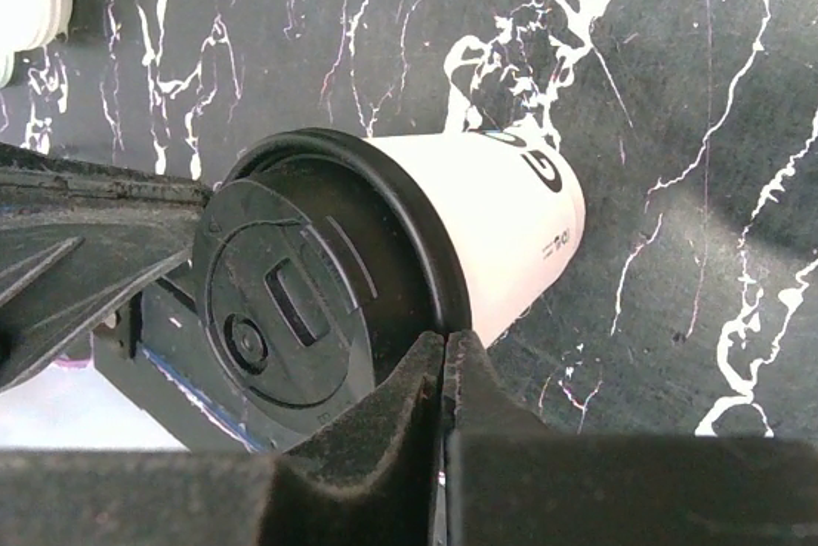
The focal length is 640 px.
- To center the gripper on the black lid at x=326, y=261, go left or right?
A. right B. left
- B
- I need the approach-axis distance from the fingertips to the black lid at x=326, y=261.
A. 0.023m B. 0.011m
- B
